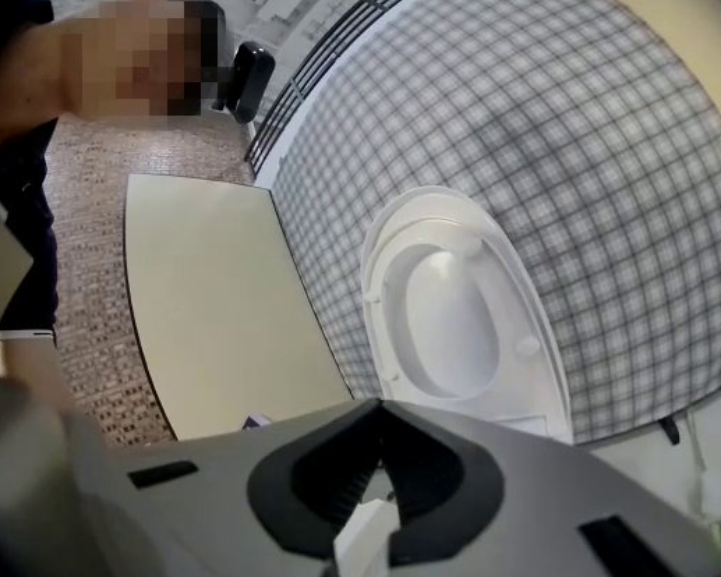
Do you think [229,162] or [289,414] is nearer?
[289,414]

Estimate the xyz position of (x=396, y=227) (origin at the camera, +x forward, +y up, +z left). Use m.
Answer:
(0.417, 0.124, -0.073)

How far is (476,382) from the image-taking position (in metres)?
0.366

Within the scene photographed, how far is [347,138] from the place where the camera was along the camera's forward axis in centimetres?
70.9

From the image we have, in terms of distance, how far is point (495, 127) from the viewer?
0.403 meters

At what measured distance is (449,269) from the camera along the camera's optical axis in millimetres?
398

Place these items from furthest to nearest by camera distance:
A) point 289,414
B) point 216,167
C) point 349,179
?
1. point 216,167
2. point 289,414
3. point 349,179

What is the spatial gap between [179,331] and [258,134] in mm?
3086

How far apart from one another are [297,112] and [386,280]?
2358 millimetres

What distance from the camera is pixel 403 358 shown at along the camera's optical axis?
1.453 ft

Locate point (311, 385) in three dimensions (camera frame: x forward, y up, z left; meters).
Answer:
(0.993, -0.488, 0.252)

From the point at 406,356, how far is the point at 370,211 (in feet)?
1.677

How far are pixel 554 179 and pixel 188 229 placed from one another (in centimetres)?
132.0

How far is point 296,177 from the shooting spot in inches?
39.55

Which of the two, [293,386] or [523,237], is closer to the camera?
[523,237]

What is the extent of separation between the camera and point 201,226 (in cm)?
86.5

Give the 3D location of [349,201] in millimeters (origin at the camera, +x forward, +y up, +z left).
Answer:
(784, 336, 45)

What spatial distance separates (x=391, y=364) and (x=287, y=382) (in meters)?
0.680

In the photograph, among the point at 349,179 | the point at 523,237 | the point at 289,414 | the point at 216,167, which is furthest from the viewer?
the point at 216,167

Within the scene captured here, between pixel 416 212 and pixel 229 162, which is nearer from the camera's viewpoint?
pixel 416 212

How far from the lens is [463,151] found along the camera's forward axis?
470 mm

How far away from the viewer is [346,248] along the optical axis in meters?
0.859

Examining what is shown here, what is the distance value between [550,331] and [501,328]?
3.06 inches
